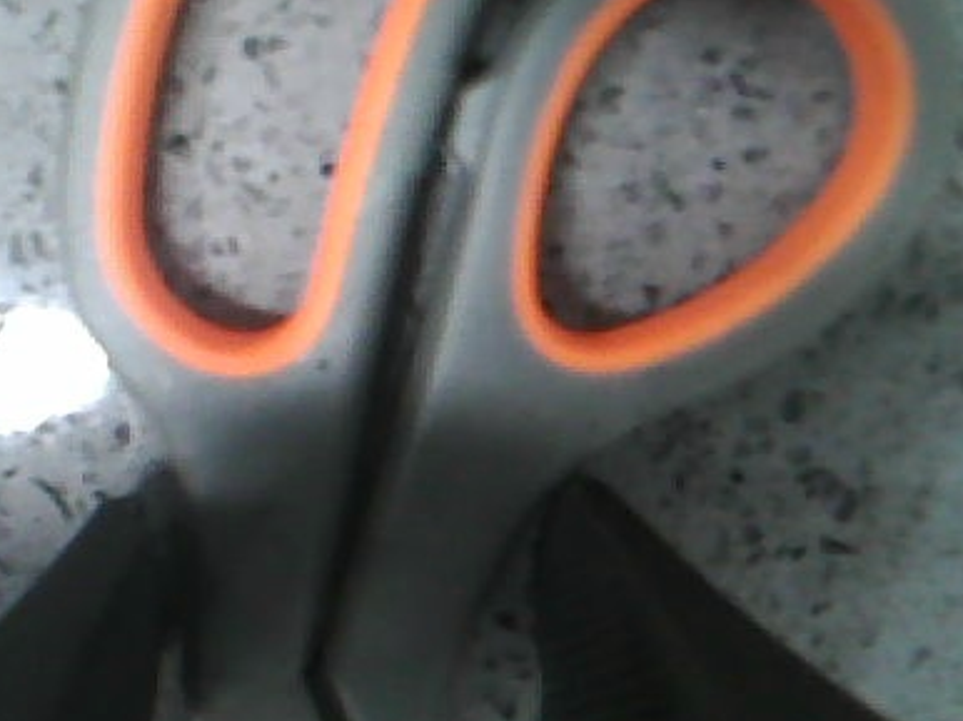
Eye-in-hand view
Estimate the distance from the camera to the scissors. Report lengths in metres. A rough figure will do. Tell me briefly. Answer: Approximately 0.12 m.
